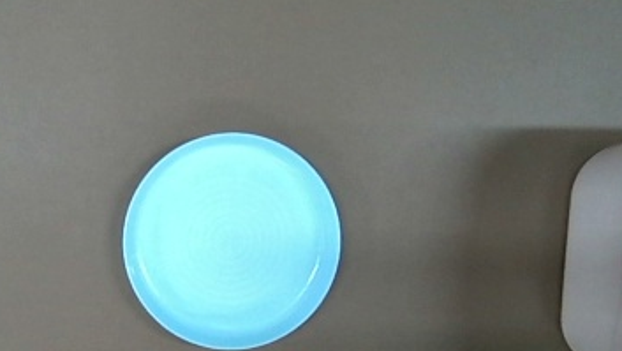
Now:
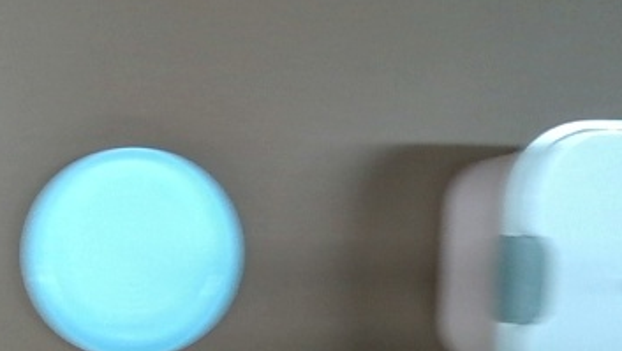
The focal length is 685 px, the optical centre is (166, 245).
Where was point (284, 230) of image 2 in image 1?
[389, 219]
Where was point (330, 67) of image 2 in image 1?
[443, 46]
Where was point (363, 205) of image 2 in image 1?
[477, 193]
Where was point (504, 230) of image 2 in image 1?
out of view
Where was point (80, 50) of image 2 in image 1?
[177, 32]
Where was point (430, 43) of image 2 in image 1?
[558, 16]
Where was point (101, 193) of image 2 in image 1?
[197, 179]
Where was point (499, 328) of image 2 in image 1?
out of view
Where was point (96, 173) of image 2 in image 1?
[192, 159]
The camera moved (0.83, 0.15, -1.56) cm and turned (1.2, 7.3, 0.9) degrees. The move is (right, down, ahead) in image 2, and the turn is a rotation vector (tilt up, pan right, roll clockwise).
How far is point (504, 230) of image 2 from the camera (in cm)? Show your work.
Match in image 1: out of view, so can't triangulate
Estimated depth ≈ 50.8 cm
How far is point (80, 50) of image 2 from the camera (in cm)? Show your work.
Match in image 1: (177, 32)
Lens distortion: small
With the camera's turn undone = (177, 32) rotated by (-1.2, -7.3, -0.9) degrees = (86, 47)
Parallax in x = 86 − 80 = 6 px, too small to triangulate
Estimated depth ≈ 60.2 cm
